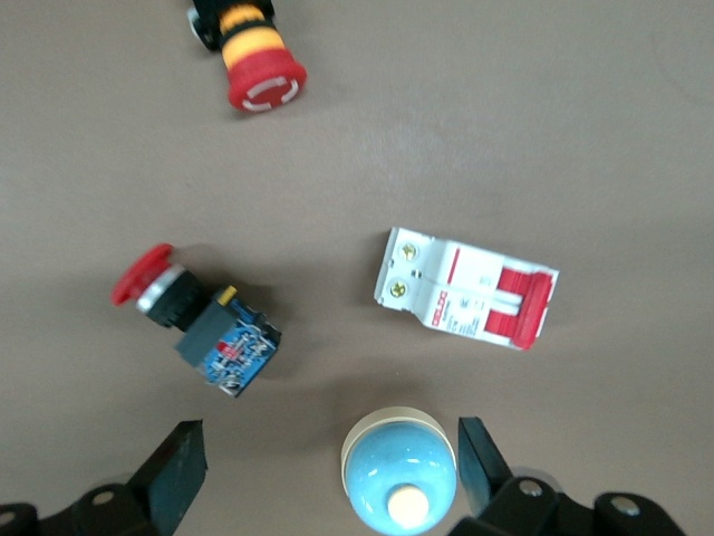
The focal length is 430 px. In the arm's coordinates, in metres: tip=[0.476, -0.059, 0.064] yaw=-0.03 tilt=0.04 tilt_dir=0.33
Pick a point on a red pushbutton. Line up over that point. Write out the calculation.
Red pushbutton: at (196, 324)
Spot straight below the gripper: (333, 364)
Offset right in the image: about -0.064 m
Offset up in the image: about 0.030 m
Image right, in the arm's axes = (cos(yaw), sin(yaw)) = (cos(-0.03), sin(-0.03)) = (1.000, -0.030)
Image up, in the arm's axes = (-sin(yaw), cos(yaw)) = (0.030, 1.000)
Move = offset right * image right + offset up * image up = -0.064 * (1.000, -0.030) + 0.030 * (0.030, 1.000) = (-0.063, 0.032) m
Target = tip + move = (0.476, -0.059) + (-0.063, 0.032) = (0.413, -0.027) m
Distance to move = sqrt((-0.063)^2 + 0.032^2) = 0.071 m
Already lined up (within 0.02 m)? 0.071 >= 0.02, so no
